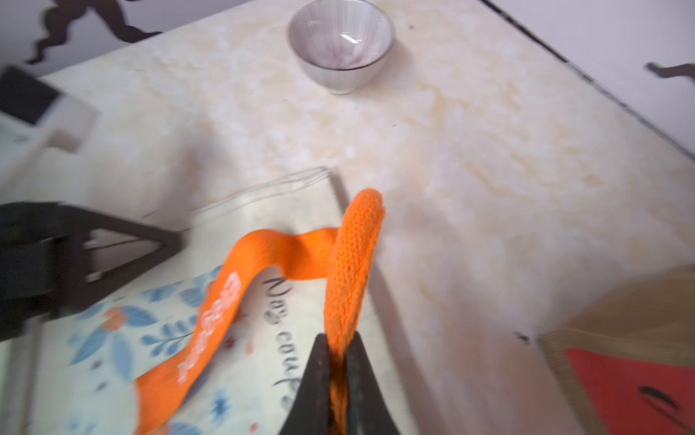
**Shift the hand to face the bowl at (341, 33): how much over and up or down? Reply in plain English.**
I'd say 0 millimeters to the right and 134 millimeters up.

**Relative to my fingertips, how far to the side is the leaf at (95, 340)? Reply in plain English.**
From here, 201 millimeters to the left.

**How far ahead of the fingertips, in the direction they point, is the bowl at (341, 33)? Reply in plain English.**
Around 298 millimeters to go.

**How much more must the gripper move forward for its fingers to be level with the leaf at (95, 340)? Reply in plain English.**
About 69 millimeters along the axis.

